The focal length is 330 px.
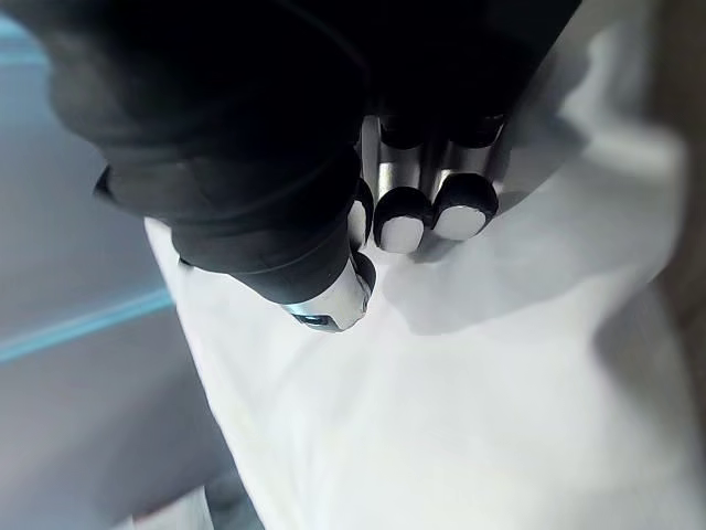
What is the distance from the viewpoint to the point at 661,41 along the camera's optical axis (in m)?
0.111

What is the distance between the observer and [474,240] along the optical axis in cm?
12.7

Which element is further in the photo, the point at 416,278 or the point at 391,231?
the point at 416,278

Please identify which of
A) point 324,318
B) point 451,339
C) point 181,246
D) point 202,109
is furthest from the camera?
point 451,339

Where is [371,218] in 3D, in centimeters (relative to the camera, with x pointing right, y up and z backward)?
(0.9, 1.9, -11.0)

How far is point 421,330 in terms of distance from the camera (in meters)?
0.139

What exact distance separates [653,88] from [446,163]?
80 millimetres

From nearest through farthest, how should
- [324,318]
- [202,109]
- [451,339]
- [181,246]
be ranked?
[202,109] → [181,246] → [324,318] → [451,339]

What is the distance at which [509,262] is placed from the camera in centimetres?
12.1

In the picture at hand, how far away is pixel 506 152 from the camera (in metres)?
0.128

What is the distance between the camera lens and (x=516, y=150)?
0.127 metres

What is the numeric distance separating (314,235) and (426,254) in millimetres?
82

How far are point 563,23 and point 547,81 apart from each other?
6.2 centimetres

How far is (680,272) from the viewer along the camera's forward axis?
0.348 feet

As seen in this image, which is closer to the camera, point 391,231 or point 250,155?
point 250,155

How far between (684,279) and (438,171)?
0.086m

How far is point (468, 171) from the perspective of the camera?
0.345 feet

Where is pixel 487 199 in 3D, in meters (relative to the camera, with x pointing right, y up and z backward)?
(0.043, 0.023, -0.100)

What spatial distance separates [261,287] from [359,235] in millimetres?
39

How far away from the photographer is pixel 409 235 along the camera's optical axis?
109 millimetres

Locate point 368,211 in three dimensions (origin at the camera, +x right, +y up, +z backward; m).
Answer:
(0.008, 0.021, -0.107)

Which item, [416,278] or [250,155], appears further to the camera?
[416,278]
